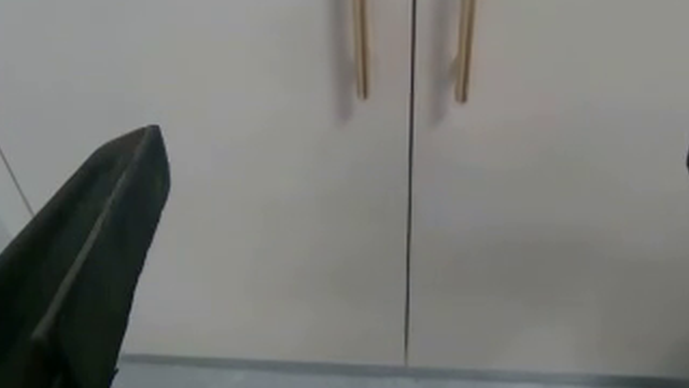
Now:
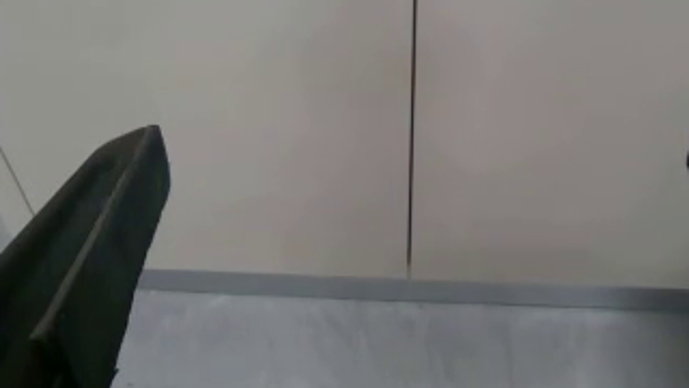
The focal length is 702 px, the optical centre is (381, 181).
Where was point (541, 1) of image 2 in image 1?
[513, 169]
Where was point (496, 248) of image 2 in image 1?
[481, 342]
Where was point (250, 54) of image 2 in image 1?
[272, 204]
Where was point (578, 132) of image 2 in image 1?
[547, 260]
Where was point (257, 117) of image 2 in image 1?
[277, 247]
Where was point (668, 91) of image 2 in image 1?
[621, 232]
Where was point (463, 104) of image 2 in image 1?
[451, 239]
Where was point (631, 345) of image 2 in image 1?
out of view
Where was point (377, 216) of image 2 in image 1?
[378, 318]
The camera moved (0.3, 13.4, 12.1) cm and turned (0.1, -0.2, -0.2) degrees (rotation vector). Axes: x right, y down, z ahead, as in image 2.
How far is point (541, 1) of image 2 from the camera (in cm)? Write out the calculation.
Same point in image 1: (513, 169)
Lens distortion: small
With the camera's turn undone = (513, 169) rotated by (-0.1, 0.2, 0.2) degrees = (516, 171)
Parallax in y = 171 - 1 = 170 px
Pixels from centre = 171 - 181 = -10 px
Depth = (focal length * move down - pixels from centre * move ahead) / parallax = (702 * 13.4 - (-10) * 12.1) / 170 = (9406.8 - (-121)) / 170 = 9527.8 / 170 = 56.0 cm
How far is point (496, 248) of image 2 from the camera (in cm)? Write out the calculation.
Same point in image 1: (481, 342)
Lens distortion: small
With the camera's turn undone = (481, 342) rotated by (-0.1, 0.2, 0.2) degrees = (483, 344)
Parallax in y = 344 - 248 = 96 px
Pixels from centre = 344 - 181 = 163 px
Depth = (focal length * move down - pixels from centre * move ahead) / parallax = (702 * 13.4 - 163 * 12.1) / 96 = (9406.8 - 1972.3) / 96 = 7434.5 / 96 = 77.4 cm
